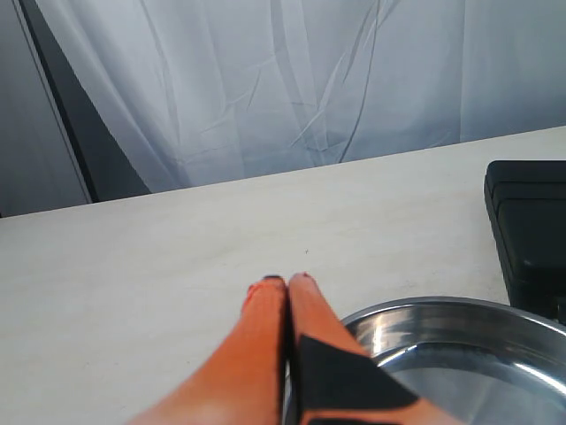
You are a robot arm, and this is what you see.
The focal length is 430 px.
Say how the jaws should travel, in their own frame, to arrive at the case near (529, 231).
217 millimeters to the right, 96 millimeters down and 251 millimeters forward.
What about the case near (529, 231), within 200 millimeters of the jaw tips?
No.
